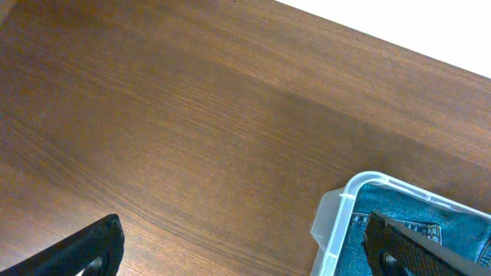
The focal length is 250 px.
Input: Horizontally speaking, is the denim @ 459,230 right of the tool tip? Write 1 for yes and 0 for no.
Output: 1
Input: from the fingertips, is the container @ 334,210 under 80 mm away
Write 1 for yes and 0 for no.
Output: 0
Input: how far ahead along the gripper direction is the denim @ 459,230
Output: approx. 9.5 cm
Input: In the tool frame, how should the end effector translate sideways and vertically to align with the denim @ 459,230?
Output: right by 19.5 cm / down by 10.2 cm
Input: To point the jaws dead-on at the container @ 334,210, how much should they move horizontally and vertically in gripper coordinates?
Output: right by 9.0 cm / down by 10.4 cm
